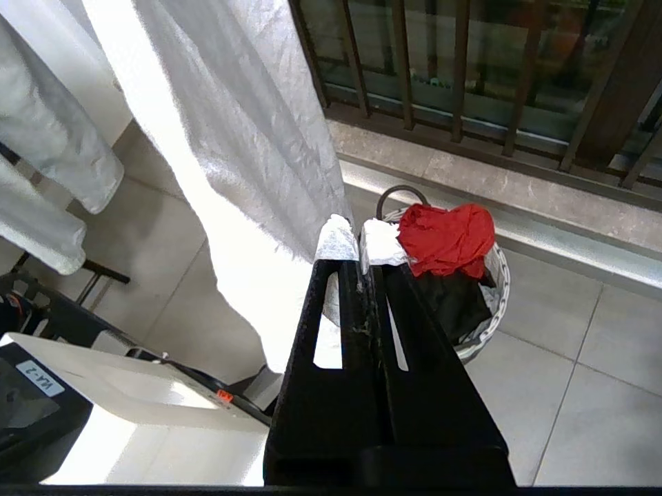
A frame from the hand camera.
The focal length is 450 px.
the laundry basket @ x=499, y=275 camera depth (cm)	97
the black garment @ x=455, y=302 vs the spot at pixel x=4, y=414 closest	spot at pixel x=4, y=414
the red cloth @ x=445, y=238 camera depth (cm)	95
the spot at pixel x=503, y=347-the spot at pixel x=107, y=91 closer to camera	spot at pixel x=503, y=347
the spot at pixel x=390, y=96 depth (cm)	108
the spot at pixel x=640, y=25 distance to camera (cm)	68
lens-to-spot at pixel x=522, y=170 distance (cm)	104
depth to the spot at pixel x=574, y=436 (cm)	100
